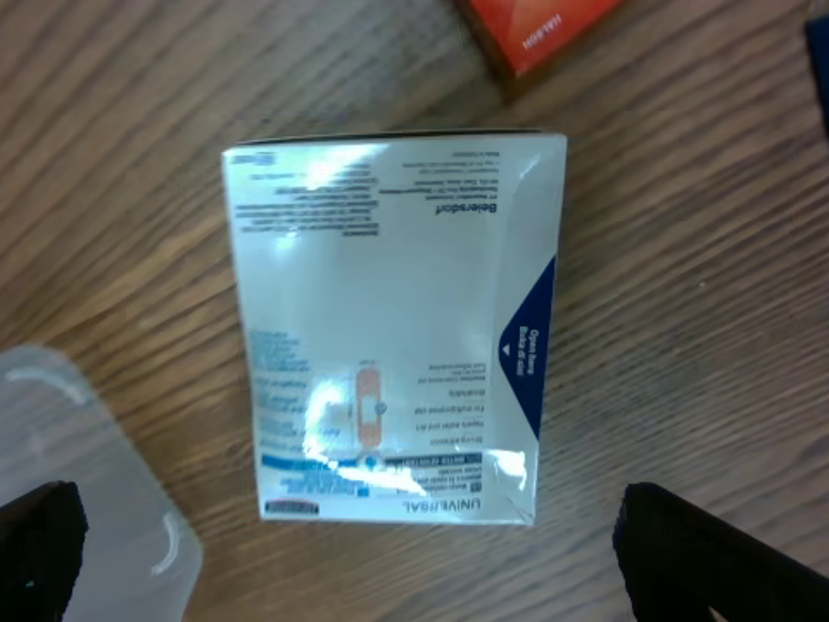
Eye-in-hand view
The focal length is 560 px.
If the red packet were picked up and set down at the box located at 394,225, which way would it have moved across the image: left or right? Answer: left
To drag the box located at 394,225 across to the red packet, does it go up or down in the image? Answer: up
